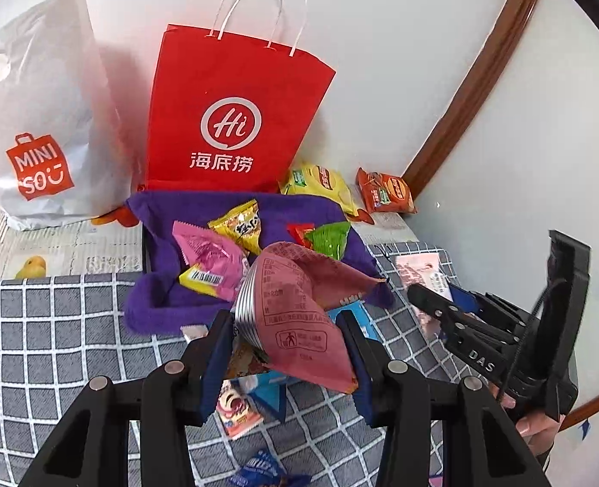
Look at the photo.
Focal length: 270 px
Operator: If I'm looking through this camera, how far away is the purple fabric basket at (147,299)?
Robot: 23.4 centimetres
Operator: How far back from the lens is the dusty-pink snack packet at (302,311)?
Robot: 9.6 centimetres
Operator: what is distance between the dusty-pink snack packet at (302,311) and pixel (307,347)
Robot: 1.4 centimetres
Operator: Depth-wise, pixel (454,147) or pixel (307,347): which comes first?
Robot: pixel (307,347)
